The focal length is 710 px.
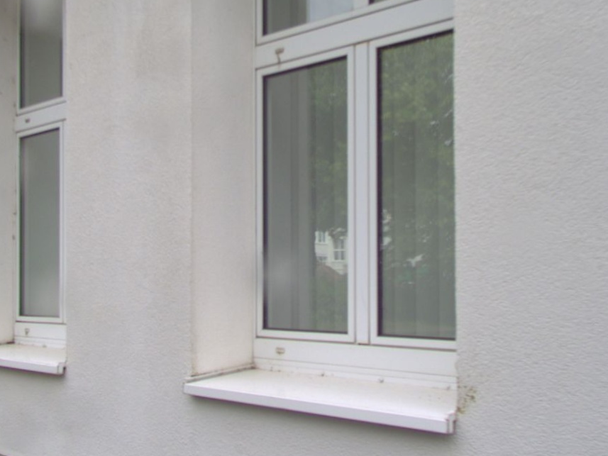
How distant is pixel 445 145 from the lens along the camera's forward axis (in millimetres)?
3135

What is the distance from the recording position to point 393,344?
2.74m

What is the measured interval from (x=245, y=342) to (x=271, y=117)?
38.1 inches

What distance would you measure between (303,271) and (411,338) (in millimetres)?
741

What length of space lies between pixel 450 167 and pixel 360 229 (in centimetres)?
59

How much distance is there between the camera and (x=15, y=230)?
4320 mm

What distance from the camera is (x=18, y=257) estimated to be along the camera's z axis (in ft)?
14.1

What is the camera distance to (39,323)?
450 centimetres

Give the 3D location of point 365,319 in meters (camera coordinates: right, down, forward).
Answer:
(0.24, 0.35, 2.81)

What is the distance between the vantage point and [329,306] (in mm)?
3475

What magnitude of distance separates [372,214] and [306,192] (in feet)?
1.89

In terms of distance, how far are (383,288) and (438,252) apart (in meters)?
0.29

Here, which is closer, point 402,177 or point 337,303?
point 402,177

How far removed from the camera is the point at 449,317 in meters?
3.00

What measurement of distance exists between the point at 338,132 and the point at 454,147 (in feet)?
2.13

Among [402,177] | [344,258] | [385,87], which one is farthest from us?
[344,258]

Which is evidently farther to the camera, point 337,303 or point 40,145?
point 40,145

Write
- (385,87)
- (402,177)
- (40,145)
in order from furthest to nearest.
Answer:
1. (40,145)
2. (402,177)
3. (385,87)

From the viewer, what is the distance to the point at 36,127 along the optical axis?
4.26 metres

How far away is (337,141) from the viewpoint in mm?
3547

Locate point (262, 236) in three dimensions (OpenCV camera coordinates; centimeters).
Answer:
(-18, 4, 312)

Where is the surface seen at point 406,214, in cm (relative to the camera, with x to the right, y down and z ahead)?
(47, -6, 333)

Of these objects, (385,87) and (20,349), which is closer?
(385,87)
